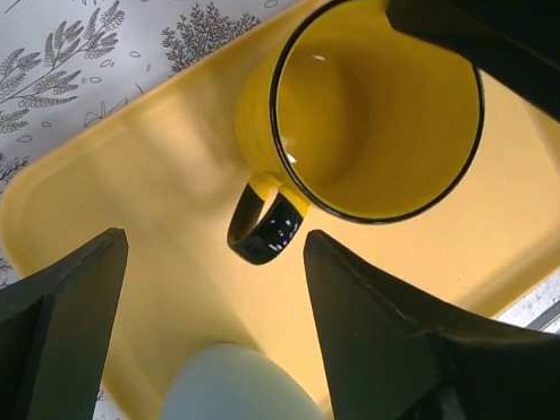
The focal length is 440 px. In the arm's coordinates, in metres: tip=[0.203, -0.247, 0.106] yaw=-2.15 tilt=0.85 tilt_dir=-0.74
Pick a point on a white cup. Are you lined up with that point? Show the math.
White cup: pixel (230, 399)
Where the gripper would land if lowered straight down: (185, 208)
Error right in the image ≈ 0.010 m
Error up in the image ≈ -0.068 m
Image right, in the arm's axes = (cos(yaw), sin(yaw)) = (cos(-2.15), sin(-2.15)) = (-0.547, -0.837)
Image up, in the arm's axes = (-sin(yaw), cos(yaw)) = (0.837, -0.547)
Move = error right * image right + error up * image up = 0.010 * (-0.547, -0.837) + (-0.068) * (0.837, -0.547) = (-0.062, 0.029) m
New position = tip + move = (0.203, -0.247) + (-0.062, 0.029) = (0.141, -0.218) m
Length of the move = sqrt((-0.062)^2 + 0.029^2) = 0.068 m
Lined up (within 0.02 m)? 0.068 >= 0.02, so no
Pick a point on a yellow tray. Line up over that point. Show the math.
Yellow tray: pixel (158, 172)
Where the gripper would land if lowered straight down: (185, 208)
Error right in the image ≈ -0.015 m
Error up in the image ≈ 0.019 m
Image right, in the arm's axes = (cos(yaw), sin(yaw)) = (cos(-2.15), sin(-2.15)) = (-0.547, -0.837)
Image up, in the arm's axes = (-sin(yaw), cos(yaw)) = (0.837, -0.547)
Move = error right * image right + error up * image up = -0.015 * (-0.547, -0.837) + 0.019 * (0.837, -0.547) = (0.024, 0.002) m
New position = tip + move = (0.203, -0.247) + (0.024, 0.002) = (0.227, -0.245) m
Length of the move = sqrt(0.024^2 + 0.002^2) = 0.024 m
Lined up to begin with (within 0.02 m)? 0.024 >= 0.02, so no
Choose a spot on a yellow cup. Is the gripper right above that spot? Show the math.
Yellow cup: pixel (359, 118)
Where the gripper would land if lowered straight down: (185, 208)
Error right in the image ≈ 0.096 m
Error up in the image ≈ 0.049 m
Image right, in the arm's axes = (cos(yaw), sin(yaw)) = (cos(-2.15), sin(-2.15)) = (-0.547, -0.837)
Image up, in the arm's axes = (-sin(yaw), cos(yaw)) = (0.837, -0.547)
Move = error right * image right + error up * image up = 0.096 * (-0.547, -0.837) + 0.049 * (0.837, -0.547) = (-0.011, -0.107) m
New position = tip + move = (0.203, -0.247) + (-0.011, -0.107) = (0.192, -0.354) m
Length of the move = sqrt((-0.011)^2 + (-0.107)^2) = 0.108 m
Lined up (within 0.02 m)? 0.108 >= 0.02, so no
